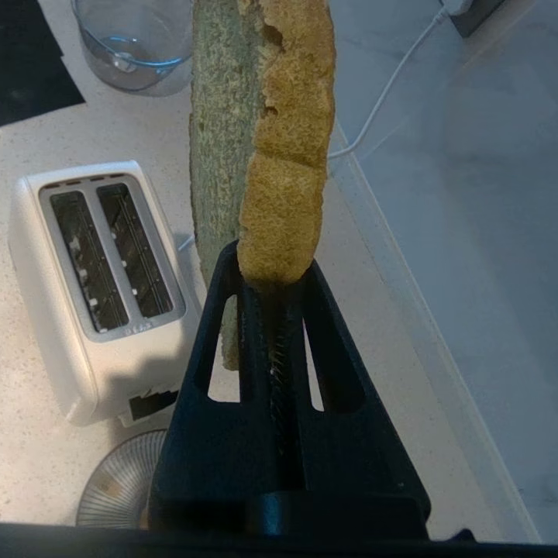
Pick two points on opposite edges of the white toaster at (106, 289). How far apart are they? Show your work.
Actual size: about 22.8 cm
Endpoints: (67, 169), (147, 415)
Size in the image = sqrt((147 - 67)^2 + (415 - 169)^2) = 259 px
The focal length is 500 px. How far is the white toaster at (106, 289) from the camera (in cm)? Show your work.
Depth = focal length * actual size / size in the image = 500 * 22.8 / 259 = 44.0 cm
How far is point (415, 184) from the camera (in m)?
0.70
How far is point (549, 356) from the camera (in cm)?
60.1
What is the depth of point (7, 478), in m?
0.49
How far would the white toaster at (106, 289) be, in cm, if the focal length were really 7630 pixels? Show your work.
Depth = focal length * actual size / size in the image = 7630 * 22.8 / 259 = 671.7 cm
